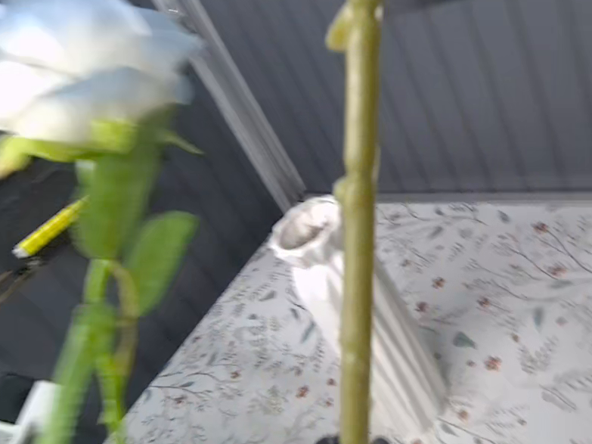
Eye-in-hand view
Is pixel 237,88 nearer the camera than pixel 332,77, or is it the reverse? Pixel 332,77.
Is pixel 438,96 nearer the camera than pixel 230,216, or is it the reverse? Pixel 438,96.
Is pixel 522,358 nearer the camera than pixel 264,200, or is it the reverse? Pixel 522,358.
Need depth of pixel 289,196 from the camera. Give it in mm. ~1062 mm.
Estimate how far pixel 230,216 lies from pixel 237,88 in the physical scene. Give it in mm. ~226 mm.
